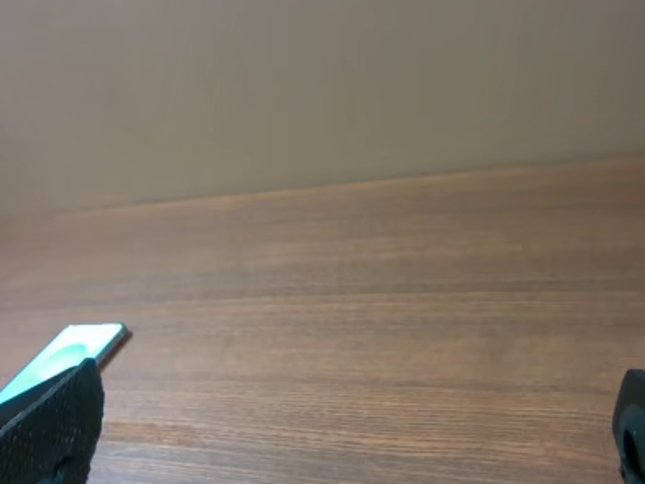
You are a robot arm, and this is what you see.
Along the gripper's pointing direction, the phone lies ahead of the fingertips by twelve inches.
